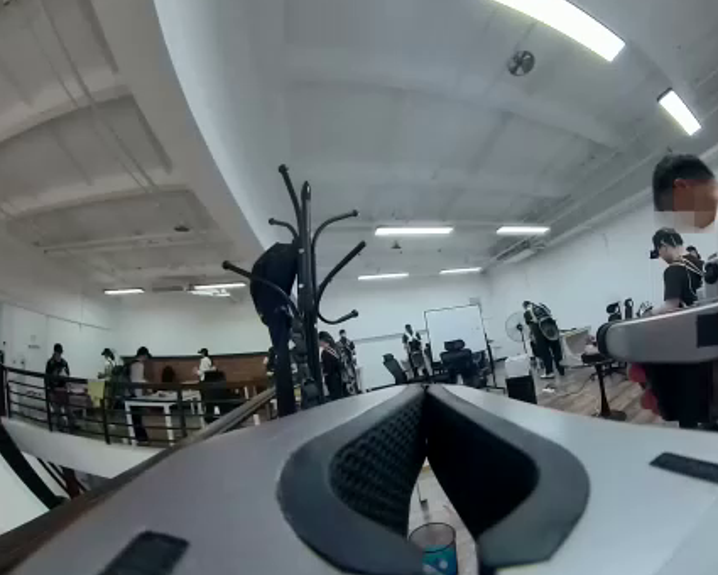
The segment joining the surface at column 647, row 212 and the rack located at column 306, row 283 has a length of 17.2 feet.
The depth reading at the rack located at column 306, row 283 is 2.0 feet.
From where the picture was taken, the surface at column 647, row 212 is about 7.8 feet away.
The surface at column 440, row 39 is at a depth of 4.7 feet.
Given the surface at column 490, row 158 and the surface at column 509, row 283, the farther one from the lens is the surface at column 509, row 283.
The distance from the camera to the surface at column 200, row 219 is 11.9 feet.
